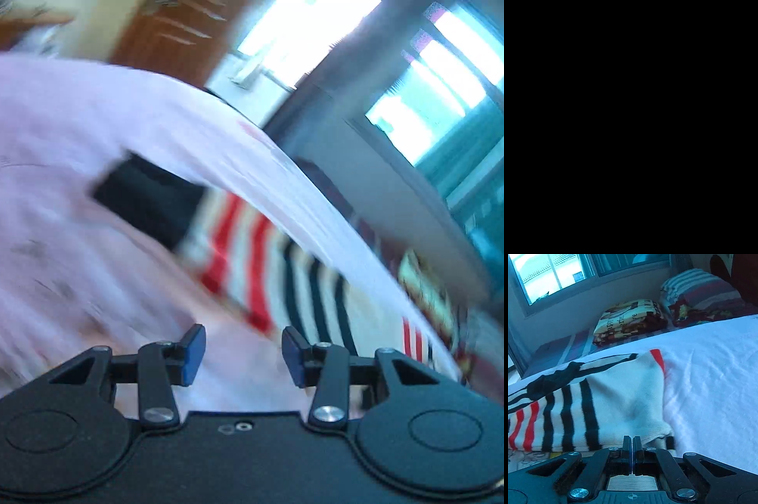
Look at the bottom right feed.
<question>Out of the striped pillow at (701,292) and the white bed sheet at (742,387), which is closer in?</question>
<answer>the white bed sheet</answer>
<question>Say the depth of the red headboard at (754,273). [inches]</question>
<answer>roughly 35.5 in</answer>
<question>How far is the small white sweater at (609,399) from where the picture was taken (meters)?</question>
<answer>roughly 0.275 m</answer>
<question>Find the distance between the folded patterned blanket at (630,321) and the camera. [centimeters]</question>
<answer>roughly 116.2 cm</answer>
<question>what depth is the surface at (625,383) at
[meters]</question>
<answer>roughly 0.286 m</answer>
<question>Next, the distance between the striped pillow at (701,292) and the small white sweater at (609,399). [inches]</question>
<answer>roughly 45.1 in</answer>
